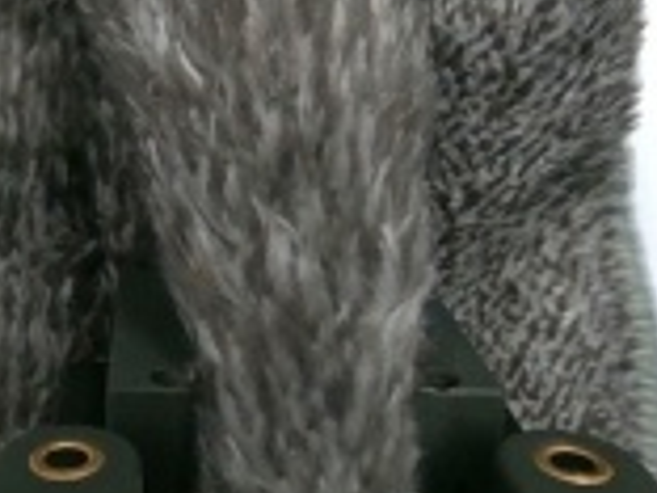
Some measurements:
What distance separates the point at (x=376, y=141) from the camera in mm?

78 millimetres

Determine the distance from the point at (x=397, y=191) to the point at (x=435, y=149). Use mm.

29 millimetres

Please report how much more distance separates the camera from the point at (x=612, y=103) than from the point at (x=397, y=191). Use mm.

37 millimetres

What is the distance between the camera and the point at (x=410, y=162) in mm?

80 millimetres

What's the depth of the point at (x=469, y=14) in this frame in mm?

102 millimetres

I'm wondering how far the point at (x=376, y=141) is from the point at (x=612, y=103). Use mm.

49 millimetres

